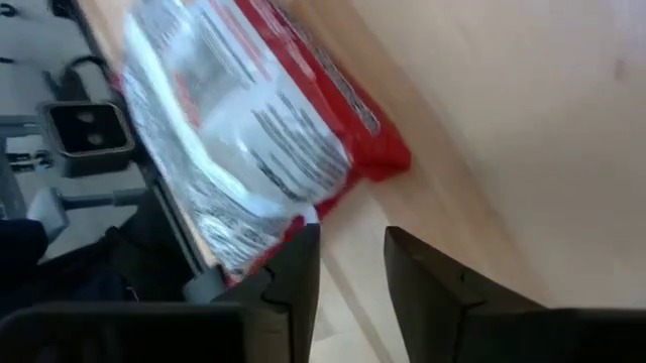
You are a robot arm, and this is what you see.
Give me the depth of the snack packet near <242, 131>.
a: 115 millimeters
b: 30 millimeters
c: 59 millimeters
d: 16 millimeters

a

So is point <560, 292> further from the camera than 43 millimeters, would you say?
a: No
b: Yes

b

In three-dimensional space, how far apart are point <519, 186> and the snack packet near <242, 131>?
a: 190 millimeters
b: 94 millimeters
c: 383 millimeters

b

Find the depth of point <448, 299>.
a: 62 millimeters
b: 123 millimeters
c: 478 millimeters
d: 242 millimeters

a

What's the range from the camera to point <105, 61>?
a: 183 millimeters
b: 264 millimeters

b

